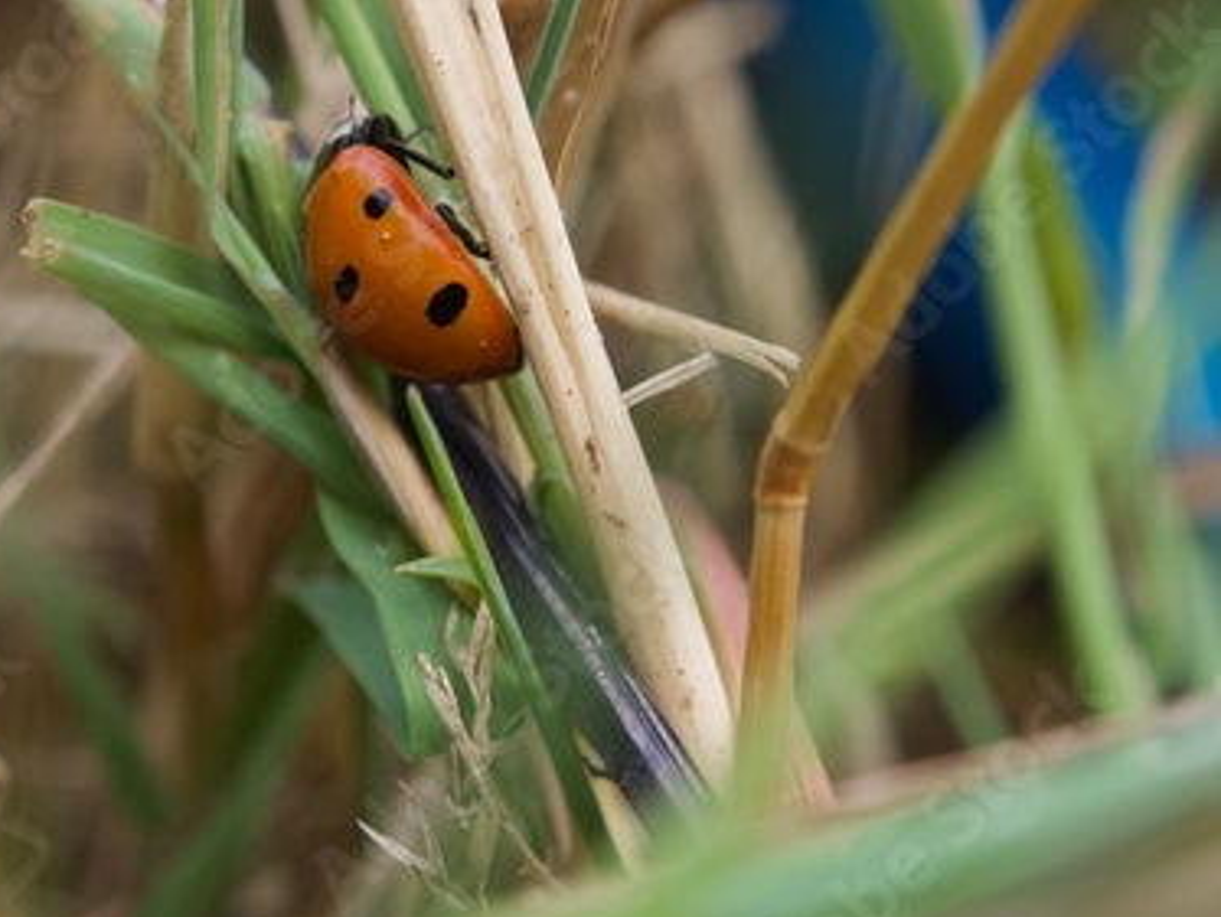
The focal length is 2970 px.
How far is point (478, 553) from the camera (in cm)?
6.5
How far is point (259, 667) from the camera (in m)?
0.081
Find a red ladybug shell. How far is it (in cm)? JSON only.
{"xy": [399, 275], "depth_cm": 7.0}
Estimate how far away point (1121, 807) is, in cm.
5.7
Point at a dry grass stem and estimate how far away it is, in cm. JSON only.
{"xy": [11, 491], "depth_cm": 7.7}
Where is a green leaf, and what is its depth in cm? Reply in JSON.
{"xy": [386, 624], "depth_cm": 6.7}
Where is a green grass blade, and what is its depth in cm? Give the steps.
Pixel: (514, 637)
Edge pixels: (412, 393), (602, 846)
Span in the image = √((602 - 412)² + (846 - 393)²) = 491 px
Physical span ≈ 1.1 cm
Depth = focal length · physical span / span in the image = 2970 · 1.1 / 491 = 6.7 cm
